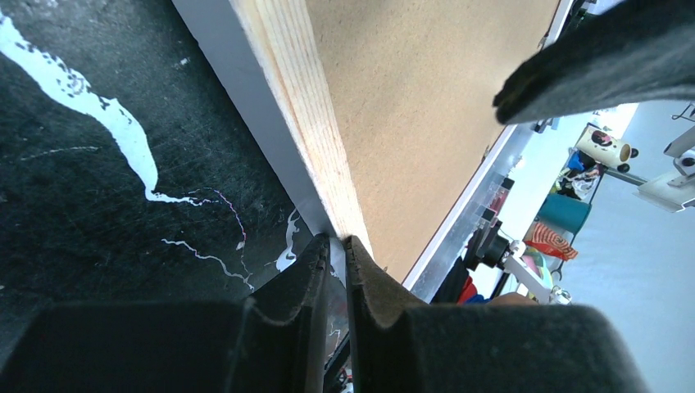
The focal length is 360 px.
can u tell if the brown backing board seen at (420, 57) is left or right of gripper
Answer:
Right.
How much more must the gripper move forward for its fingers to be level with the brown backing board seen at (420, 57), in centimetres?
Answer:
5.7 cm.
